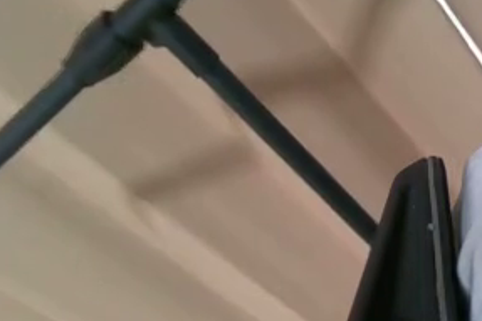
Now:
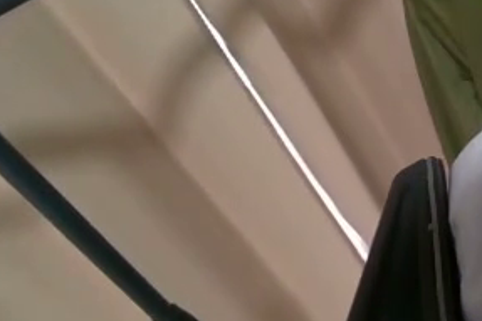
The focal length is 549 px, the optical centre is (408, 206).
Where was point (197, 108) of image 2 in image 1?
[392, 39]
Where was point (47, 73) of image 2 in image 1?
[259, 18]
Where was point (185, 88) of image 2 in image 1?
[380, 19]
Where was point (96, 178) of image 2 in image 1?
[305, 118]
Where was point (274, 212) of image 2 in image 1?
[469, 141]
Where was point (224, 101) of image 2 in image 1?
[417, 29]
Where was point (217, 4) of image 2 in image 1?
out of view
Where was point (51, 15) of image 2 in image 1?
out of view
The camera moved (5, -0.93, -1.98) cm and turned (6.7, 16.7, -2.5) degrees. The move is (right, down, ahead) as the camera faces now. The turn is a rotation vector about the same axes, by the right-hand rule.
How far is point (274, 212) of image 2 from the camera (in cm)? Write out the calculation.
Match in image 1: (469, 141)
Lens distortion: small
Corrected for the turn = (469, 141) rotated by (-6.7, -16.7, 2.5) degrees = (309, 205)
Parallax in x = 309 - 274 = 35 px
Pixels from centre = 309 - 408 = -99 px
Depth = (focal length * move right - pixels from centre * move ahead) / parallax = (549 * 5 - (-99) * (-1.98)) / 35 = (2745 - 196.02) / 35 = 2548.98 / 35 = 72.8 cm
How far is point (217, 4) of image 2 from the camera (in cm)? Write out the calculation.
Match in image 1: out of view, so can't triangulate
Depth by eye ≈ 55.8 cm
